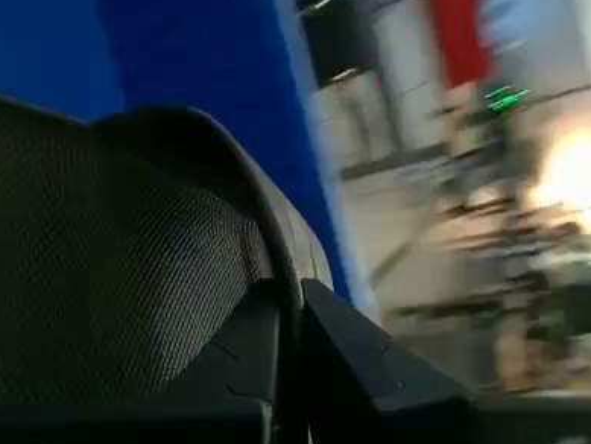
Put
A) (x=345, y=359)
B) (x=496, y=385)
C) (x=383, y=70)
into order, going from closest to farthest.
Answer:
(x=345, y=359) < (x=383, y=70) < (x=496, y=385)

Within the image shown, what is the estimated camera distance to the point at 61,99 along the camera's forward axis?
450 mm

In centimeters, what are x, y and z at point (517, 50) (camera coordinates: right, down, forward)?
(155.5, -121.3, 366.1)

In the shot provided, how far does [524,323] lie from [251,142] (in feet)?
11.069

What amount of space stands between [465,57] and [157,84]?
98.15 inches

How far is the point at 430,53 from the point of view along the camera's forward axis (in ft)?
9.037

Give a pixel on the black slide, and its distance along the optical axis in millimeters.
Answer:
(205, 247), 139 millimeters

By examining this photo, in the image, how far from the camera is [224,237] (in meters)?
0.141

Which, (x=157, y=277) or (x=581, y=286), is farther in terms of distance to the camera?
(x=581, y=286)

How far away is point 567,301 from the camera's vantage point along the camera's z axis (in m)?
3.353

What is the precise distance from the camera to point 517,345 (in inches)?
133.88

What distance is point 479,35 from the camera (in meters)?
2.623

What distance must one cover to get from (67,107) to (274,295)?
0.439 meters

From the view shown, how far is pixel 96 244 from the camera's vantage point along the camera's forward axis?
0.419 ft

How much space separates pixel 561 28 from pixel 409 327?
2315 millimetres

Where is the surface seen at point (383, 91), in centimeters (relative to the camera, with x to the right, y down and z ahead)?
(49.1, -74.0, 287.9)

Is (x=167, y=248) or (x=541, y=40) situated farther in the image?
(x=541, y=40)

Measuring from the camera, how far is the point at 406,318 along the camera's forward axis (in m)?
3.527
